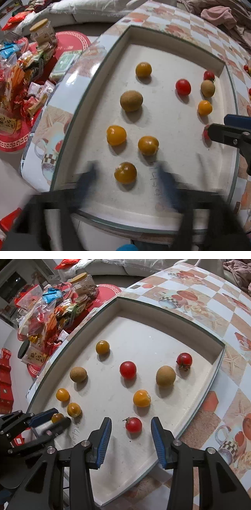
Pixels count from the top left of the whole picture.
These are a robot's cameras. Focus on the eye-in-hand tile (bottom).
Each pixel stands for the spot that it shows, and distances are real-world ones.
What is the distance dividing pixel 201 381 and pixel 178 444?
0.112 metres

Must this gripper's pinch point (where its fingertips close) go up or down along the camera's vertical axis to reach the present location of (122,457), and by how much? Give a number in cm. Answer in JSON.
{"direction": "down", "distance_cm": 5.5}

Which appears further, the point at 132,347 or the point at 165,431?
the point at 132,347

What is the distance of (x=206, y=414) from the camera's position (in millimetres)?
133

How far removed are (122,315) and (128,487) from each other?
0.922ft

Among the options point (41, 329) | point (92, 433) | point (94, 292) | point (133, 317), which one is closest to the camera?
point (92, 433)

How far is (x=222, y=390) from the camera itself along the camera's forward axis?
13.3 centimetres

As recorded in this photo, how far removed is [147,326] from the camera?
7.39 inches

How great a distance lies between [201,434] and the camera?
128 mm

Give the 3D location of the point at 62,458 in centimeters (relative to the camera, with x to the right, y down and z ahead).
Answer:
(-4.5, 5.1, 6.3)

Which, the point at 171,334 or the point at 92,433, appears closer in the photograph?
the point at 92,433

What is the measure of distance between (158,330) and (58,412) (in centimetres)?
22.1

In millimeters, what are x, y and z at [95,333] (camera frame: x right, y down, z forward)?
(-57, -98, 211)

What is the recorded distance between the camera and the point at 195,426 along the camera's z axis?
0.436ft

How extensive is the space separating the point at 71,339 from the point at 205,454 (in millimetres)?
229

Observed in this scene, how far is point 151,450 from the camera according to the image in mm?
135

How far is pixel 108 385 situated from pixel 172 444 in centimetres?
12.2

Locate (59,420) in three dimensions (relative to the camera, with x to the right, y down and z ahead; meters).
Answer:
(-0.095, 0.050, 0.144)

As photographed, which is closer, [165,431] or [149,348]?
[165,431]

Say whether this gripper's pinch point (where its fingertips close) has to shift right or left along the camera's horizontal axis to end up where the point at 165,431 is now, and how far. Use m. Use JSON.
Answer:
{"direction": "right", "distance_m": 0.027}

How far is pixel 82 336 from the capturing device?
0.631 feet

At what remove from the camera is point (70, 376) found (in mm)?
170

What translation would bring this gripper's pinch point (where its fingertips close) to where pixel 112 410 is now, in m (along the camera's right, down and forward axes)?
(-0.024, -0.008, 0.033)

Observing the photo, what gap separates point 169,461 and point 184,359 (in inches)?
4.84

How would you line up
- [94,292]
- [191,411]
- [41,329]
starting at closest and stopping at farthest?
[191,411] → [41,329] → [94,292]

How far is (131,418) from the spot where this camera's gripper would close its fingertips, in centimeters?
1.5

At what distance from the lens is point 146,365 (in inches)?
6.61
